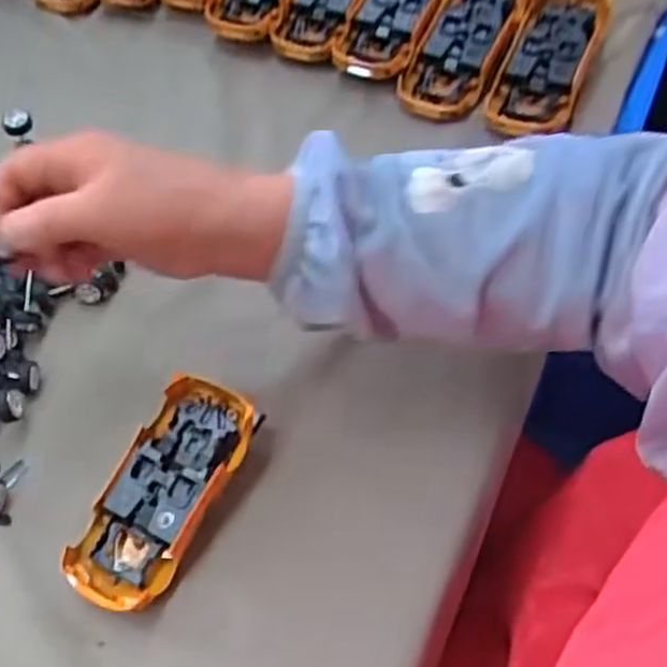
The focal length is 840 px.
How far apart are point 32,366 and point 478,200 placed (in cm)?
26.5

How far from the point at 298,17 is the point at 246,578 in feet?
1.426

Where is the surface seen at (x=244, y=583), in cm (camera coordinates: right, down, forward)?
(-4.6, 12.9, 41.9)

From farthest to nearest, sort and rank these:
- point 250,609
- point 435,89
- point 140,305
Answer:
point 435,89 → point 140,305 → point 250,609

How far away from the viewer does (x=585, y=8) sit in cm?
64.6

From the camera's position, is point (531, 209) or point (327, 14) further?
point (327, 14)

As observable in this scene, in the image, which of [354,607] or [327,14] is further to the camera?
[327,14]

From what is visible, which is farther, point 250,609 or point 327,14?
point 327,14

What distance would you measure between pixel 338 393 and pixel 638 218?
6.90 inches

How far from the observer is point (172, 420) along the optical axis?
1.457 ft

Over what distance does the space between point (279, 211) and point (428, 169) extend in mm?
73

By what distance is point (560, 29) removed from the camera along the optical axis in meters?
0.636

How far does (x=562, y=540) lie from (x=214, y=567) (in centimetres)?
24.9

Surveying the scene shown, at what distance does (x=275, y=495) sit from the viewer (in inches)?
17.90

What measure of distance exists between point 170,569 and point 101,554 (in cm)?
3.8

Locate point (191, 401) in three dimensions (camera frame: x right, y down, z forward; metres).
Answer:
(-0.078, 0.037, 0.453)

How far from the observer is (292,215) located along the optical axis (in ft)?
1.317

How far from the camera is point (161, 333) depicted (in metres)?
0.514

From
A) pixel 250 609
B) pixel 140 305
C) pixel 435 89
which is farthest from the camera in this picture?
pixel 435 89

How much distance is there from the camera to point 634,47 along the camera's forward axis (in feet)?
2.215

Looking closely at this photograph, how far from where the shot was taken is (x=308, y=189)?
397 mm

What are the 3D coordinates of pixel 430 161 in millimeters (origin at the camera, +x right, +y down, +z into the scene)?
(43, -80, 427)

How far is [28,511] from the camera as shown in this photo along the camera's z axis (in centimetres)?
43.8
